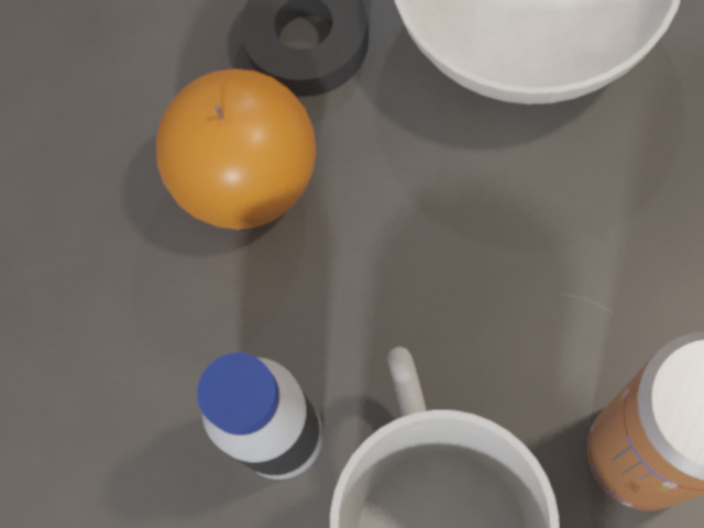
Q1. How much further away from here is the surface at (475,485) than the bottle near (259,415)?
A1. Approx. 9.3 centimetres

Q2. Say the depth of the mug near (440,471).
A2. Approx. 47.6 centimetres

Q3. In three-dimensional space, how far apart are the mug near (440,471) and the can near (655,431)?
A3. Approx. 14.8 centimetres

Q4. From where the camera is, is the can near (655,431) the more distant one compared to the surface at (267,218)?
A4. Nope

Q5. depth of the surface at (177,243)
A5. Approx. 52.6 centimetres

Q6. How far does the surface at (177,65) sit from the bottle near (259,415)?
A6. Approx. 25.3 centimetres

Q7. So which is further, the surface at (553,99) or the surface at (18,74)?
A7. The surface at (18,74)

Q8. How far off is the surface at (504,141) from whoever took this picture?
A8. Approx. 52.9 centimetres

